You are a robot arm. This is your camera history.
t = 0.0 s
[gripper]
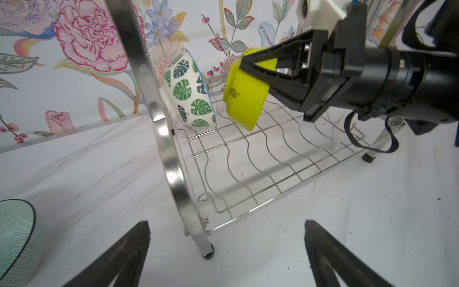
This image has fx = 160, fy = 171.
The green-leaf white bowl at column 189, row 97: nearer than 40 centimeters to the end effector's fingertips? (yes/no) Yes
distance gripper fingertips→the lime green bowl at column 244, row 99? 14.4 centimeters
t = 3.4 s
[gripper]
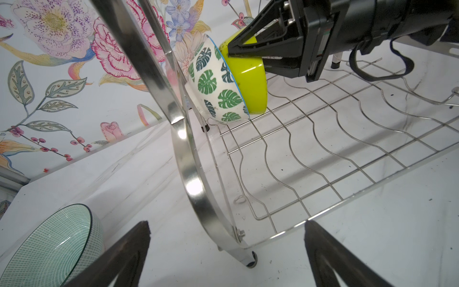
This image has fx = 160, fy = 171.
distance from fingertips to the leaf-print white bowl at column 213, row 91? 13.8 centimeters
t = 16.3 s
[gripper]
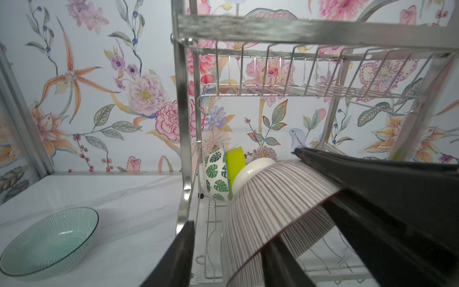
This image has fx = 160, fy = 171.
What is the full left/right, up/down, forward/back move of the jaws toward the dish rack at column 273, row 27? 3.1 centimeters right, 10.2 centimeters up and 6.1 centimeters forward
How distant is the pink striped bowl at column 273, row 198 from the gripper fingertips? 3.4 centimeters
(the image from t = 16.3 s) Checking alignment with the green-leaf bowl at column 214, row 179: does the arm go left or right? Left
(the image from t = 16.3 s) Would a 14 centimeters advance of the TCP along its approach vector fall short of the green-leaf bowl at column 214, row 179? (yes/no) Yes
